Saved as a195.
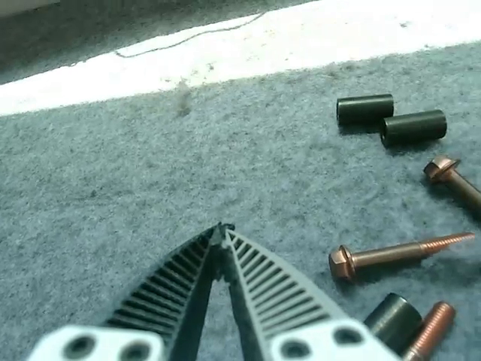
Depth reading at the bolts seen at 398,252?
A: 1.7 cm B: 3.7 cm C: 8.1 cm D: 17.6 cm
D
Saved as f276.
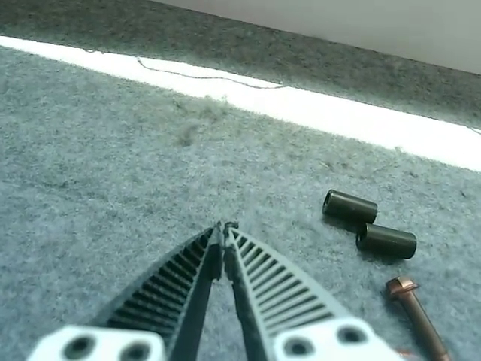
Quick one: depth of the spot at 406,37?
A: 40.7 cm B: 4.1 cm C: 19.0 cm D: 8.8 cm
A
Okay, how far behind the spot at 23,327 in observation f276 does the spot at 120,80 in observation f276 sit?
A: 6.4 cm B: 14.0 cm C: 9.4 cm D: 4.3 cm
B
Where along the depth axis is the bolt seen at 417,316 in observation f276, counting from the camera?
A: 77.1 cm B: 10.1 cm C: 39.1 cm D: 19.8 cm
D
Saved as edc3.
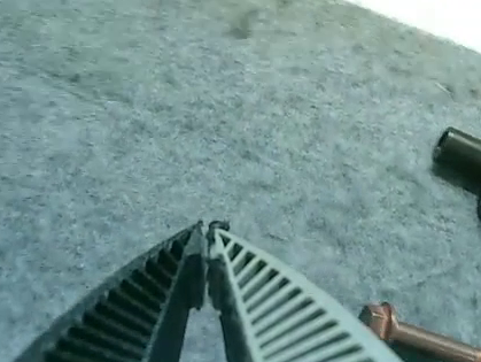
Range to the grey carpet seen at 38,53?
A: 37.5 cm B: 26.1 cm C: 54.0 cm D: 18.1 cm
B
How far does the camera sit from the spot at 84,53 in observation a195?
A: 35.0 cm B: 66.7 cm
A
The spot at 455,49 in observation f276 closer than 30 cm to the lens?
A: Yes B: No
B
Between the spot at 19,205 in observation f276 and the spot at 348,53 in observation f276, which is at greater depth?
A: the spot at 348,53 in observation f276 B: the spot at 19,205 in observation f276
A
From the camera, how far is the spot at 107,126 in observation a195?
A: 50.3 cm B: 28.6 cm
B
